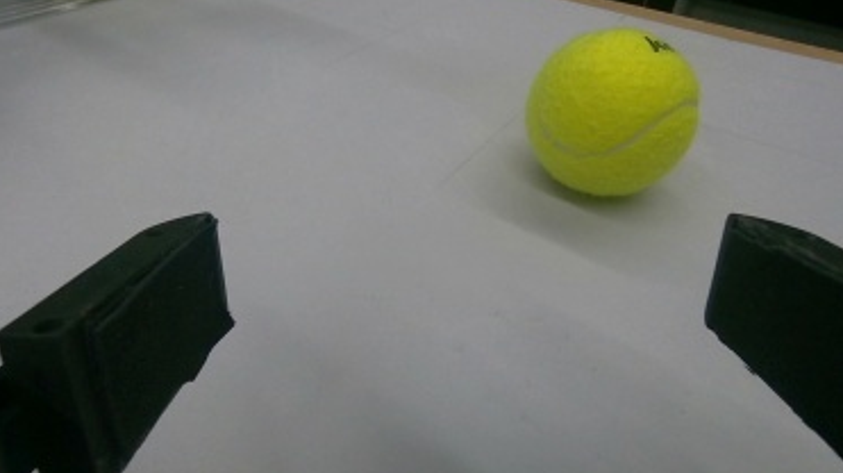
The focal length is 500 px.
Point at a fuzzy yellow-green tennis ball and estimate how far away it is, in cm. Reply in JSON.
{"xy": [614, 96], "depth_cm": 17.0}
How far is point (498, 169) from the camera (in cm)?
22.7
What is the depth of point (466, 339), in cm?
15.7
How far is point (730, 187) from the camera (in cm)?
22.5
